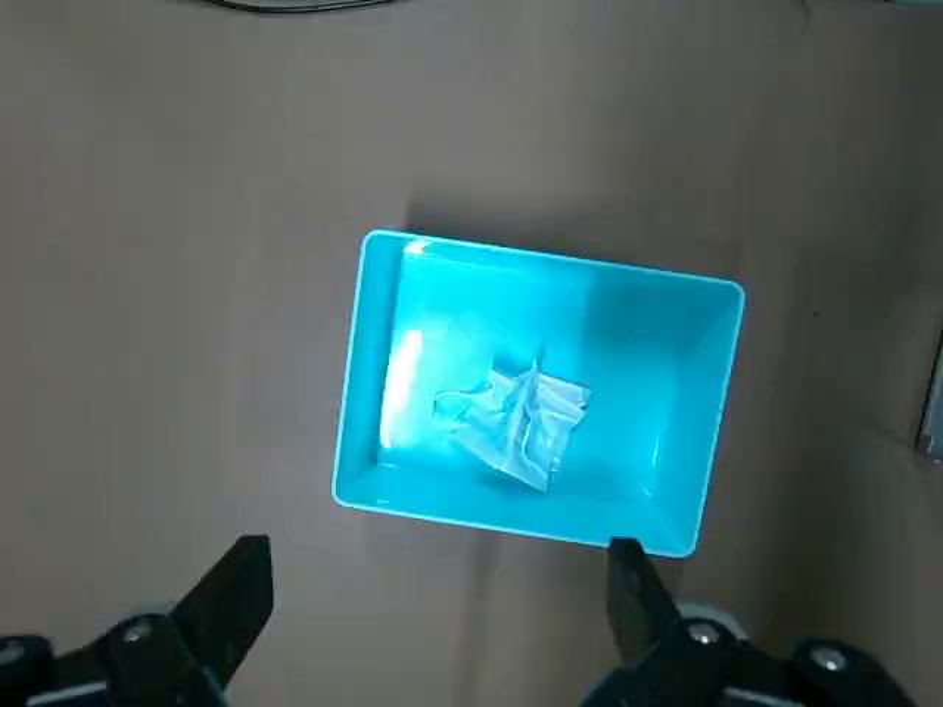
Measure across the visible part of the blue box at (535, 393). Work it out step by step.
Physical size ≈ 32.4 cm
Endpoints: (347, 365), (720, 422)
Apparent size = √((720 - 347)² + (422 - 365)²) = 377 px
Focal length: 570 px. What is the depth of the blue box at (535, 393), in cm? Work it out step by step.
Depth = focal length · physical size / apparent size = 570 · 32.4 / 377 = 49.0 cm
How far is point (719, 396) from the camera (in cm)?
48.5
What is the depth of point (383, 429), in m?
0.597
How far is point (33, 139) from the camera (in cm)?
58.0
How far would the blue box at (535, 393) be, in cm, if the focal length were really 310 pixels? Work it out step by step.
Depth = focal length · physical size / apparent size = 310 · 32.4 / 377 = 26.6 cm
